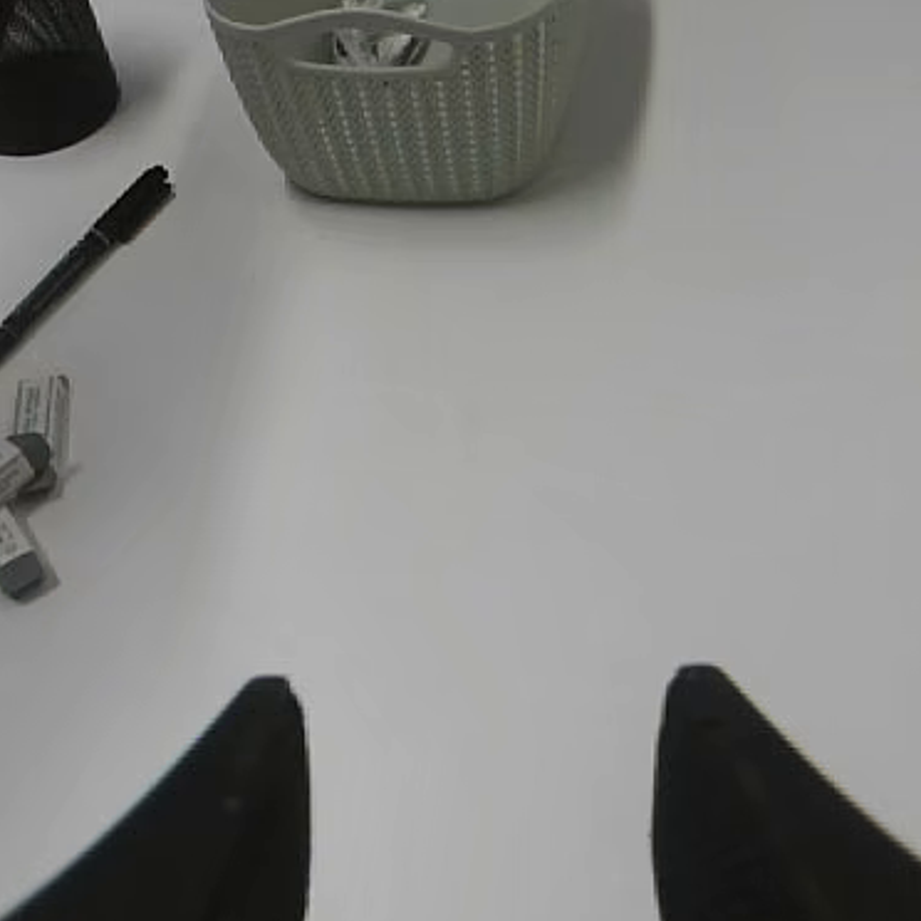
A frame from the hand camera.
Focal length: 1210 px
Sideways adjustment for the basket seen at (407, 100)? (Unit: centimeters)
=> Roughly 2.3 centimeters to the left for the basket seen at (407, 100).
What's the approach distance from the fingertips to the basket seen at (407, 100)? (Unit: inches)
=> The basket seen at (407, 100): 16.0 inches.
